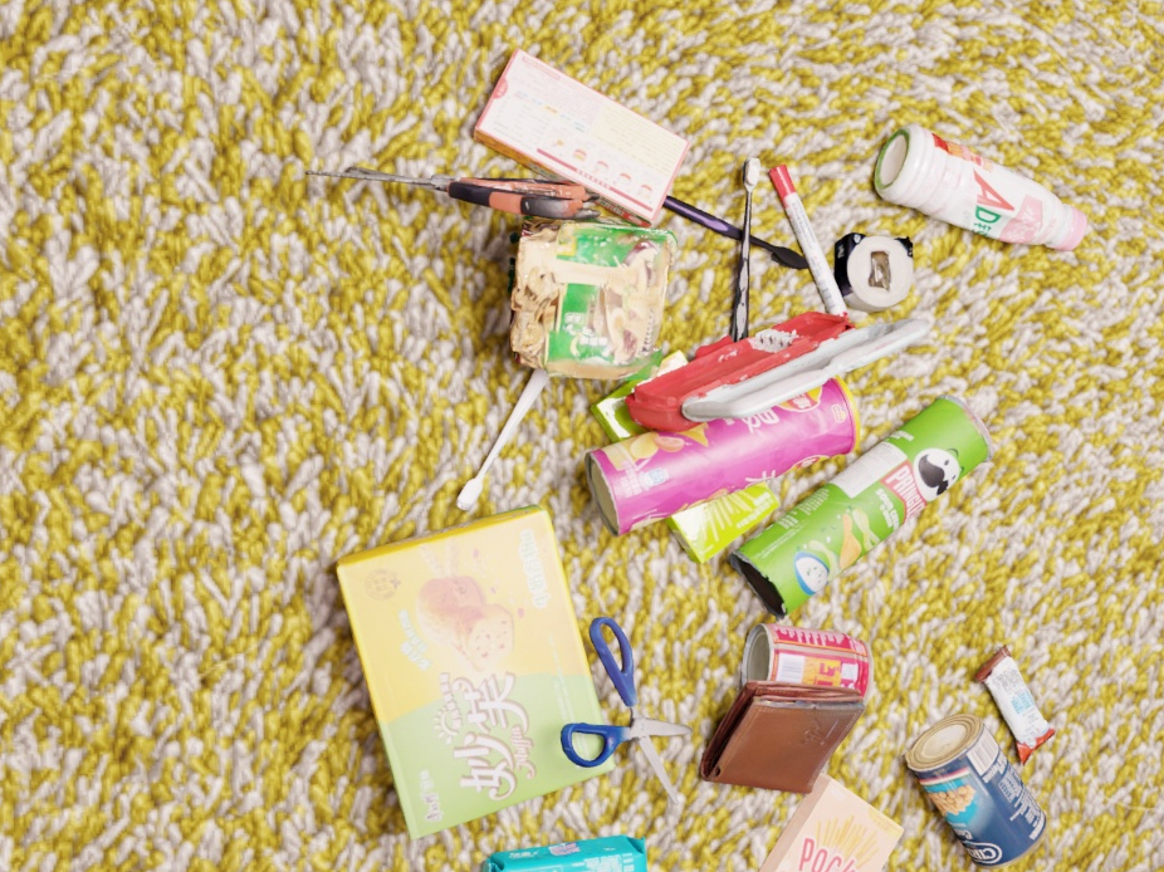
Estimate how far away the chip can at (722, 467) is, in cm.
90.2
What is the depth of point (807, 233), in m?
0.983
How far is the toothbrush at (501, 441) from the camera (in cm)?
91.0
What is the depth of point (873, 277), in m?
0.983
